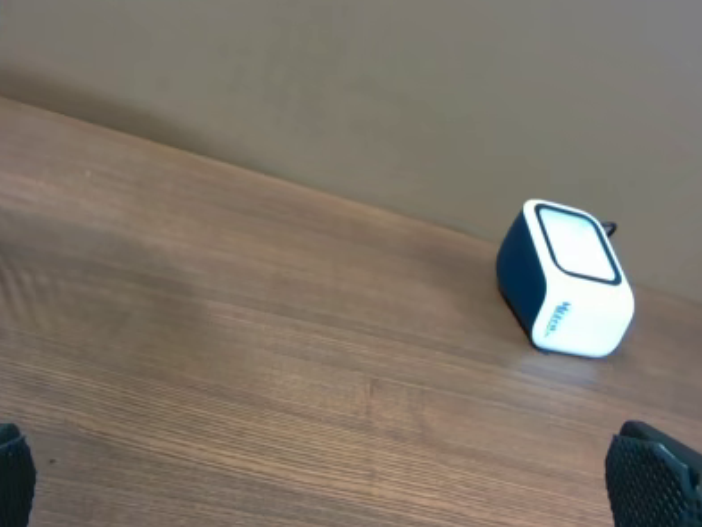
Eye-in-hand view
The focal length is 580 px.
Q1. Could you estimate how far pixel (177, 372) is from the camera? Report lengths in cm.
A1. 34

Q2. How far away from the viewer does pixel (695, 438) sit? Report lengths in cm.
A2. 46

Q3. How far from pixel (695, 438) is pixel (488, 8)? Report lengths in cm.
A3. 41

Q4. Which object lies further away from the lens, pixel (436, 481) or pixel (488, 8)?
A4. pixel (488, 8)

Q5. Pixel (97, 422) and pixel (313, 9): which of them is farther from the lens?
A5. pixel (313, 9)

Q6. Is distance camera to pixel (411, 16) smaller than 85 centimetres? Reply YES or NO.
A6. YES.

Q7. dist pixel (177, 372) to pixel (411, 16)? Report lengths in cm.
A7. 39

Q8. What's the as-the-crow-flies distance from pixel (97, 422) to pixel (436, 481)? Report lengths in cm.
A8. 19

